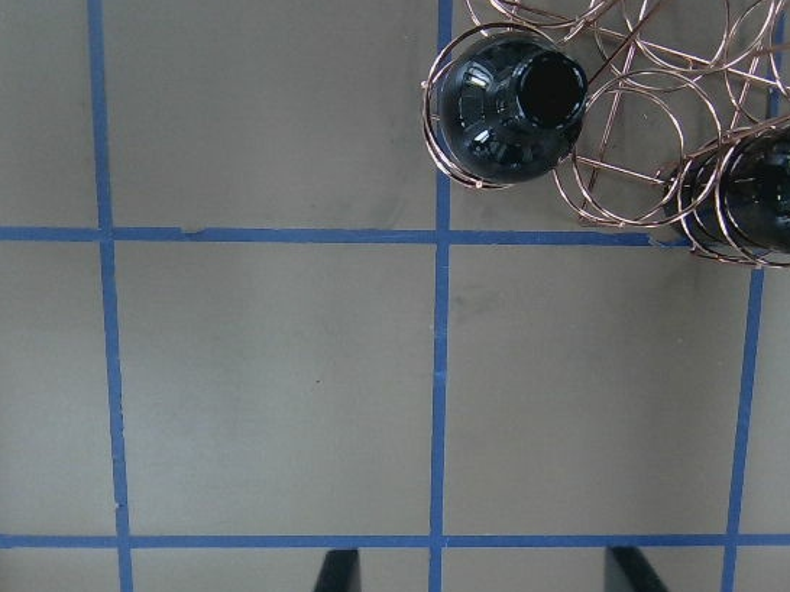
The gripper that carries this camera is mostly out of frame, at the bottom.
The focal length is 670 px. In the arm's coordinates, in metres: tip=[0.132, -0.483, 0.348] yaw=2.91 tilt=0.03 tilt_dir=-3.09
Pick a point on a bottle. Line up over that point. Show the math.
Bottle: at (512, 94)
Where the gripper would land: (434, 363)
Gap right in the image ~ 0.023 m
Gap up in the image ~ 0.134 m
Image right, in the arm's axes = (cos(yaw), sin(yaw)) = (cos(2.91), sin(2.91)) = (-0.973, 0.230)
Image up, in the arm's axes = (-sin(yaw), cos(yaw)) = (-0.230, -0.973)
Move = gap right * image right + gap up * image up = 0.023 * (-0.973, 0.230) + 0.134 * (-0.230, -0.973) = (-0.053, -0.125) m
Target = tip + move = (0.132, -0.483) + (-0.053, -0.125) = (0.079, -0.608) m
Distance to move = sqrt((-0.053)**2 + (-0.125)**2) = 0.136 m
Lined up before the move (within 0.02 m)? 0.136 >= 0.02, so no
